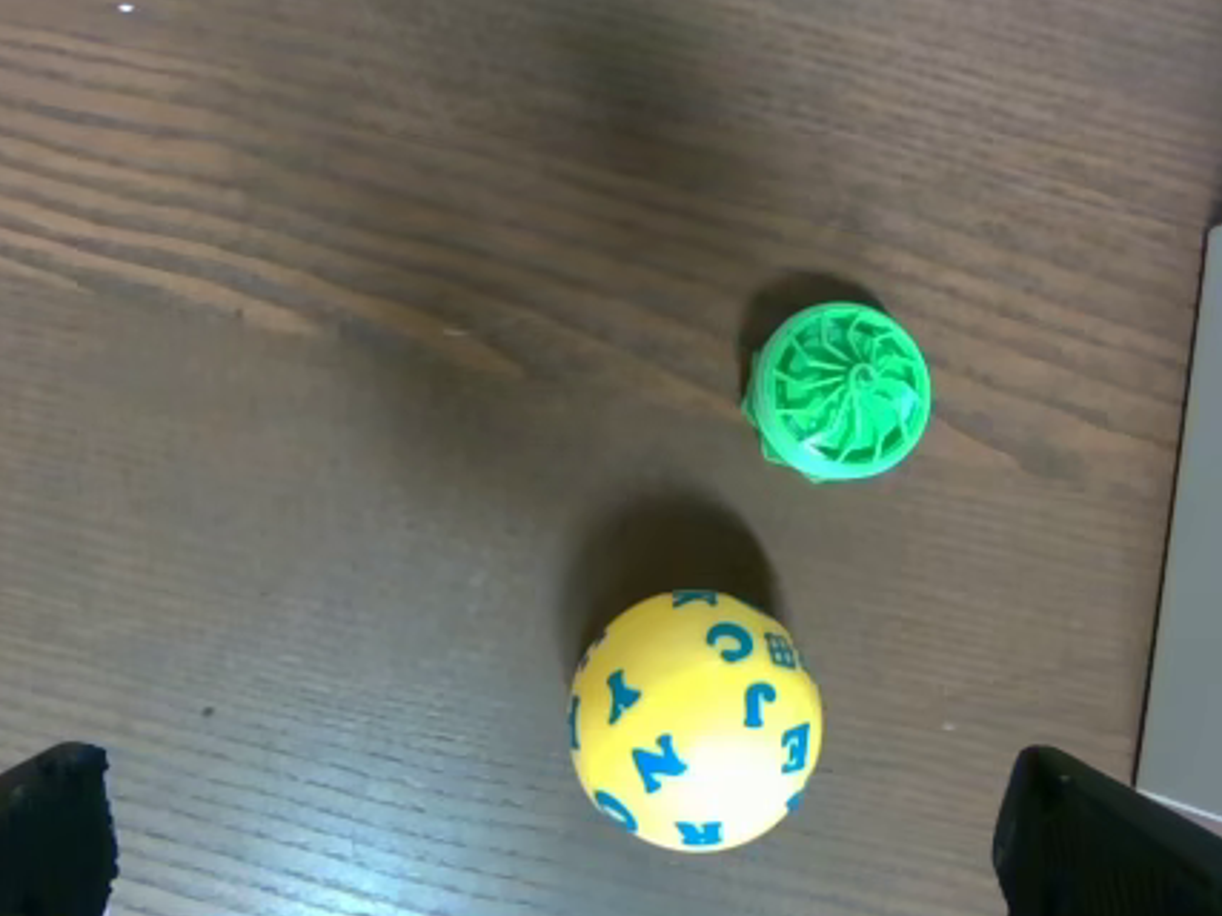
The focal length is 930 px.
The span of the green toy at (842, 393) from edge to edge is 5.3 centimetres.
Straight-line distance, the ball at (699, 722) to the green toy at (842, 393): 10.5 centimetres.
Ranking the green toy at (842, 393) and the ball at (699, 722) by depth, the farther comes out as the green toy.
